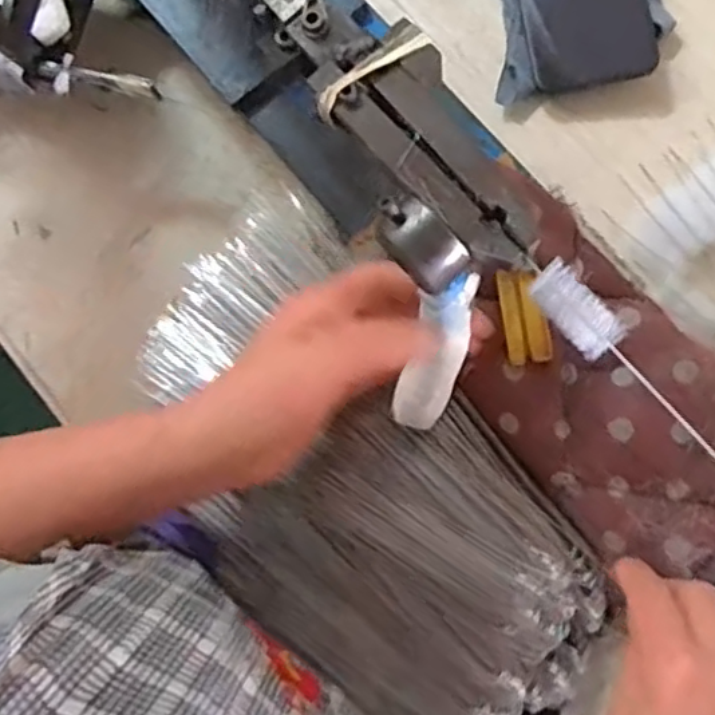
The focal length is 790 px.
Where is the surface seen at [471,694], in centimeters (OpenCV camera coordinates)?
(6.1, 16.8, 43.3)

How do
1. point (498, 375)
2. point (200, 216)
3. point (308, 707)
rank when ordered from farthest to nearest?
point (200, 216) → point (498, 375) → point (308, 707)

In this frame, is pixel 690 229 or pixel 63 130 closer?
pixel 690 229

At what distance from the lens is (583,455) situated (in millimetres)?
403

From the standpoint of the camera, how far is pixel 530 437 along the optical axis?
413mm

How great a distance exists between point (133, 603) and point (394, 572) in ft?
0.56

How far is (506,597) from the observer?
1.381 feet

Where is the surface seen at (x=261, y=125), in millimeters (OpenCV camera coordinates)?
(-55, -137, 455)

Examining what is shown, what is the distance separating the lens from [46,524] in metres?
0.36

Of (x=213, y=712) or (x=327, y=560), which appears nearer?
(x=213, y=712)

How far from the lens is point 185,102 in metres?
0.51

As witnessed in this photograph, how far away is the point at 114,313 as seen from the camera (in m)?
0.51

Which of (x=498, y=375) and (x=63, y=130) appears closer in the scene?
(x=498, y=375)

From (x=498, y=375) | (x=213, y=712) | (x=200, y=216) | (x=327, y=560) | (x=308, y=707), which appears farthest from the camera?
(x=200, y=216)

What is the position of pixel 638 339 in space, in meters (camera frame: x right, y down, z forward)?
(0.144, -0.010, 0.395)

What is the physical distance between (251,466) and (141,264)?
20.0cm

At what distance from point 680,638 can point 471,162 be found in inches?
8.30

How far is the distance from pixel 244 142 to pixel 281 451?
0.731ft

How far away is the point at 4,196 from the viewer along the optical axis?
0.52m

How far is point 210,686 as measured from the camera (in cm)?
30.0

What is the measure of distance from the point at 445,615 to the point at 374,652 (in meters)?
0.04

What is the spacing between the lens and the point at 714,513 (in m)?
0.39

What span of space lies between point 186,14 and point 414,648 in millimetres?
372
